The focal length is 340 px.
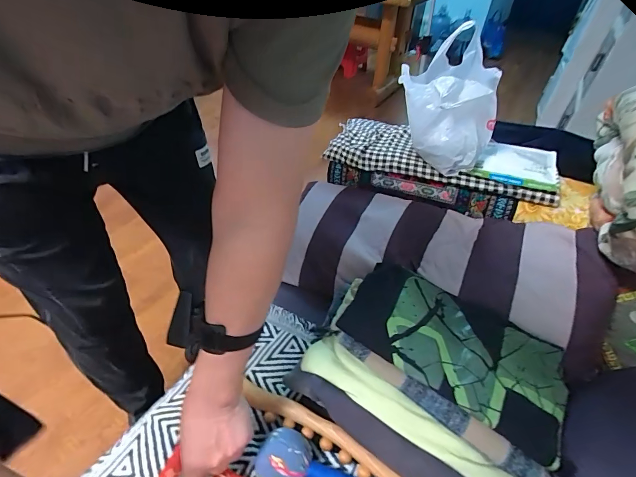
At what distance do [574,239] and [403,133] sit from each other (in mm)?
431

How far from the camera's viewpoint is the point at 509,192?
2.311ft

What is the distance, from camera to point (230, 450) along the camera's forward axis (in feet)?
1.380

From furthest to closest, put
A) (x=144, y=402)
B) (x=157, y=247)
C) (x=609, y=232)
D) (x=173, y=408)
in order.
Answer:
(x=157, y=247) → (x=144, y=402) → (x=173, y=408) → (x=609, y=232)

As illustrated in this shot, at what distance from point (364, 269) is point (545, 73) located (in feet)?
8.069

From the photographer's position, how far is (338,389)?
1.512ft

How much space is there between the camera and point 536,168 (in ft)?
2.351

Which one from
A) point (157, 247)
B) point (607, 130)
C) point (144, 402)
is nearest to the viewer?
point (607, 130)

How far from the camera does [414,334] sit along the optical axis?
1.553 ft

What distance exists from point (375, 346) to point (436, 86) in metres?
0.488

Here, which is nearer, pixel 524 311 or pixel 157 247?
pixel 524 311

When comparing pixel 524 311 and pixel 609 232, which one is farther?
pixel 524 311

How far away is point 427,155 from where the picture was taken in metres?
0.720

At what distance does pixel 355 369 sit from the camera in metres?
0.470

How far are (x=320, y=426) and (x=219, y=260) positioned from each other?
320 mm

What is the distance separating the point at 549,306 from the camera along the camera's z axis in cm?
59.8

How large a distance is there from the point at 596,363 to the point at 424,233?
36.2 centimetres

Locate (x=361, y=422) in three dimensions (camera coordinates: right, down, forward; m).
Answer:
(0.057, 0.243, 0.446)

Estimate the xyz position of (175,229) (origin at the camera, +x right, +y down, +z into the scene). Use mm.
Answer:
(-270, -17, 642)

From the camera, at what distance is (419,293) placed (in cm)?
54.6

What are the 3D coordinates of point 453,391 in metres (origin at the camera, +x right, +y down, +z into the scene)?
(0.175, 0.198, 0.436)

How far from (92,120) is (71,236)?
33.6 centimetres

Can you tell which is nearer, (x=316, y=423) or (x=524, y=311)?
(x=316, y=423)
